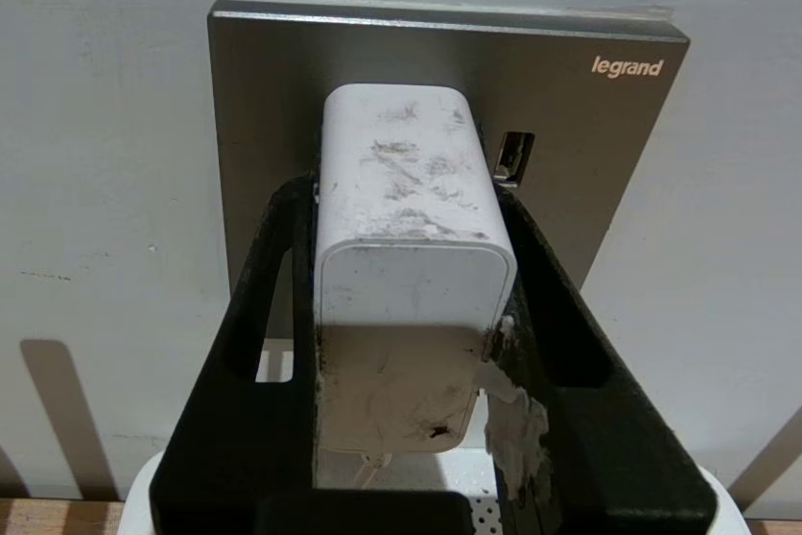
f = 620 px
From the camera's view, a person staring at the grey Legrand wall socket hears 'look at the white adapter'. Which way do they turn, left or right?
Left
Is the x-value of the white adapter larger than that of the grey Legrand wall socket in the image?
No
